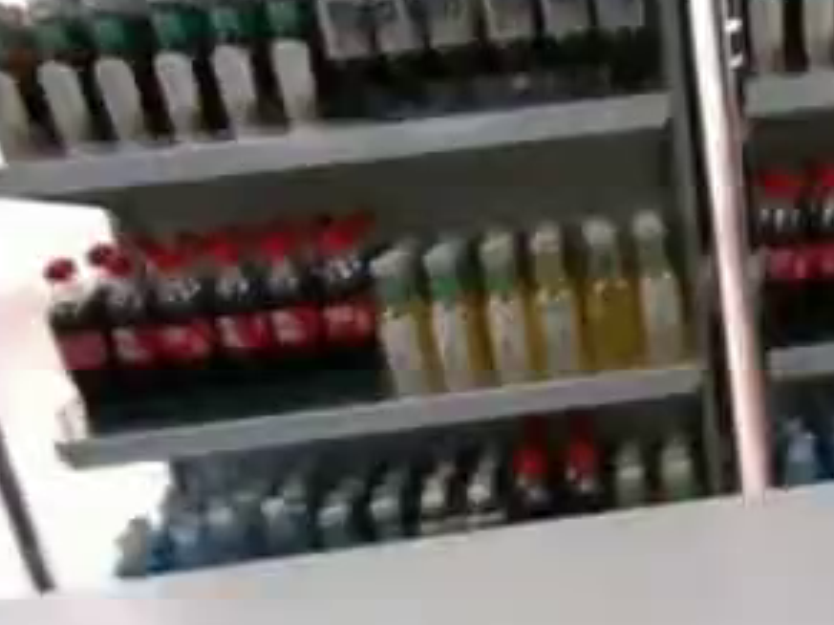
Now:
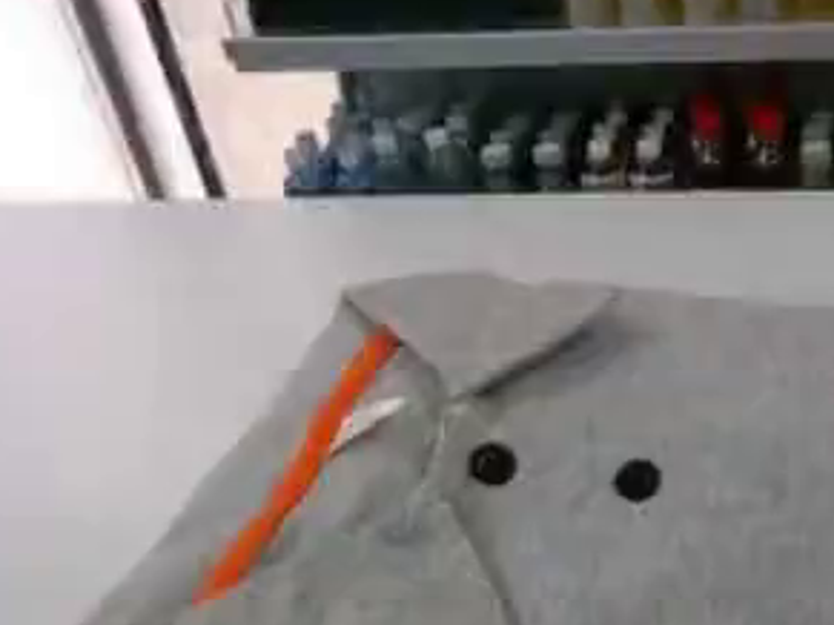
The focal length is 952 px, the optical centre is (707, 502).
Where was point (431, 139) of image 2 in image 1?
[269, 508]
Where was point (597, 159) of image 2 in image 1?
[432, 507]
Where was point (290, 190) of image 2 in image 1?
[125, 573]
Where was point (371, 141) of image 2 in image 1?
[207, 519]
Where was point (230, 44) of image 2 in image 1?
[64, 446]
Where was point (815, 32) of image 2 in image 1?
[614, 381]
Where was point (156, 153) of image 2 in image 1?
out of view
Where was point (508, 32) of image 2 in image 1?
[341, 410]
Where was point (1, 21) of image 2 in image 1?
out of view
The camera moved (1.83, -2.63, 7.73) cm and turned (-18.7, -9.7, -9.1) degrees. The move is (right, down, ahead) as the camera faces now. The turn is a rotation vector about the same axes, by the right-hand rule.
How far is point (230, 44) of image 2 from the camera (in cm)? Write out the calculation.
In image 1: (64, 446)
Lens distortion: too large to triangulate
Estimated depth ≈ 123.1 cm
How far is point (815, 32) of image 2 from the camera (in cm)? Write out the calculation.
In image 1: (614, 381)
Lens distortion: small
With the camera's turn undone = (614, 381) rotated by (18.7, 9.7, 9.1) degrees = (824, 38)
Disparity in x = 824 − 815 = 9 px, too small to triangulate
Estimated depth ≈ 111.5 cm
